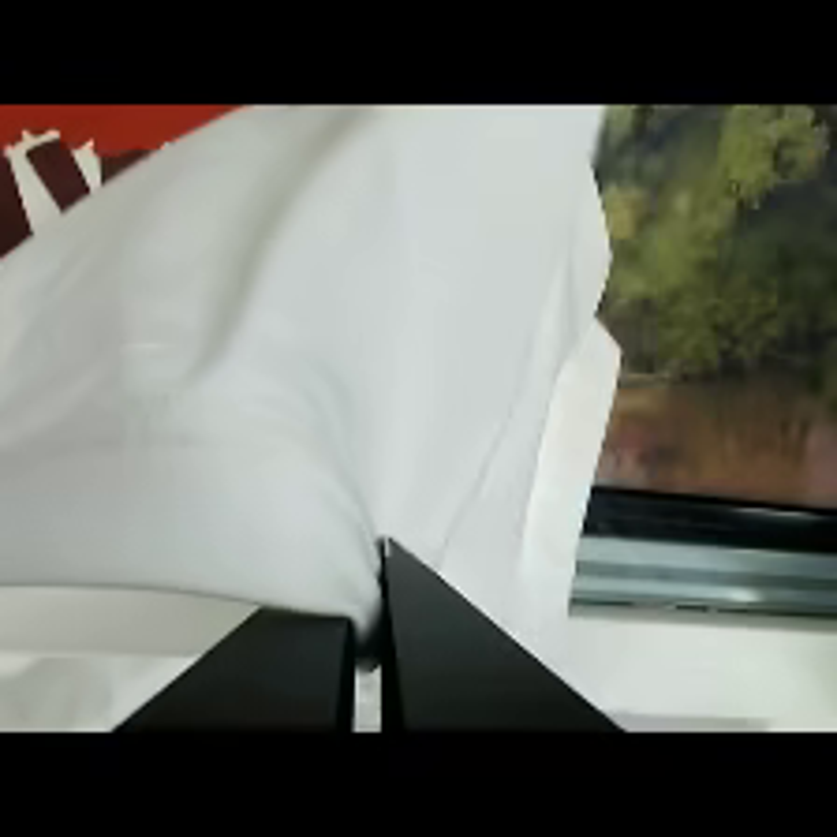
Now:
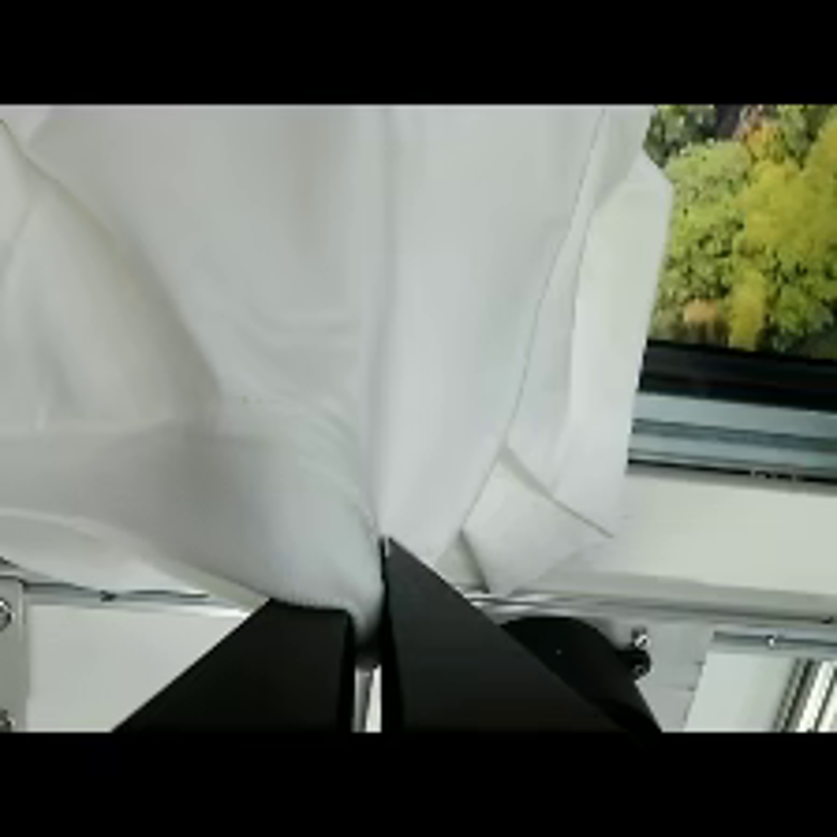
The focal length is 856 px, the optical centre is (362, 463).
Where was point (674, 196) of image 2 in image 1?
[620, 359]
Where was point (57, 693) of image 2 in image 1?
out of view
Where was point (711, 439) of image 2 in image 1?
[641, 577]
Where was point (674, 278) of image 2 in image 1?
[614, 430]
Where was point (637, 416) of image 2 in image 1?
[573, 558]
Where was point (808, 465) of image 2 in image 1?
[725, 599]
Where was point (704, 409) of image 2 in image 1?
[635, 550]
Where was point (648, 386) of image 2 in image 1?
[585, 530]
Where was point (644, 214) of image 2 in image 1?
[590, 373]
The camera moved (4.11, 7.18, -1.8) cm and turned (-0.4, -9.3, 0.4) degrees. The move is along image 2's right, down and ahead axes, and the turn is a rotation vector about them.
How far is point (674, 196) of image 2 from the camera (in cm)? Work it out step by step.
Match in image 1: (620, 359)
Lens distortion: small
Corrected for the turn = (620, 359) rotated by (0.4, 9.3, -0.4) degrees = (780, 343)
Disparity in y = 343 - 196 = 147 px
Pixels from centre = 343 - 463 = -120 px
Depth = (focal length × move down - pixels from centre × move ahead) / disparity = (856 × 7.18 - (-120) × (-1.8)) / 147 = (6146.08 - 216) / 147 = 5930.08 / 147 = 40.3 cm
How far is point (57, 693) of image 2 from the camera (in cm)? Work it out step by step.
Match in image 1: out of view, so can't triangulate
Estimated depth ≈ 49.4 cm
